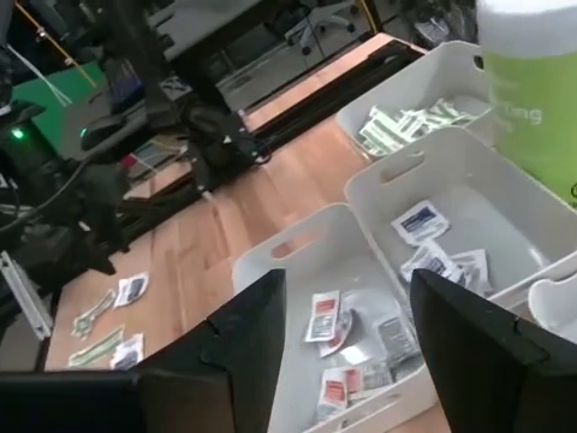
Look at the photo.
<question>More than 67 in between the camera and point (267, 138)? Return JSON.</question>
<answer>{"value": false}</answer>
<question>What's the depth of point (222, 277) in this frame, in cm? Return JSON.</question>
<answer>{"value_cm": 52.7}</answer>
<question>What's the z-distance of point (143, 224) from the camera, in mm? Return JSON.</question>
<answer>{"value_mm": 694}</answer>
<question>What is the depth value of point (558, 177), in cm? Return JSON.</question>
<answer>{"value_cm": 29.6}</answer>
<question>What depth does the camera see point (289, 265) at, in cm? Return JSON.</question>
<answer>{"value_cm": 42.3}</answer>
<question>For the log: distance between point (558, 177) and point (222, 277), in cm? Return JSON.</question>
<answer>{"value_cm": 39.8}</answer>
